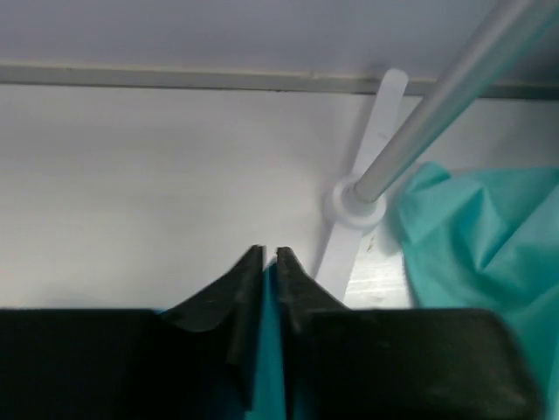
the surface at (x=231, y=30) depth estimate: 36.6 centimetres
the surface at (x=457, y=234) depth estimate: 32.2 centimetres
the surface at (x=437, y=125) depth estimate: 20.9 centimetres
the surface at (x=17, y=305) depth estimate: 28.4 centimetres
the surface at (x=86, y=200) depth estimate: 32.5 centimetres
the surface at (x=196, y=270) depth estimate: 31.3 centimetres
Distance (the surface at (x=17, y=305), the surface at (x=333, y=220)): 28.5 centimetres
distance camera to the surface at (x=333, y=220): 33.4 centimetres
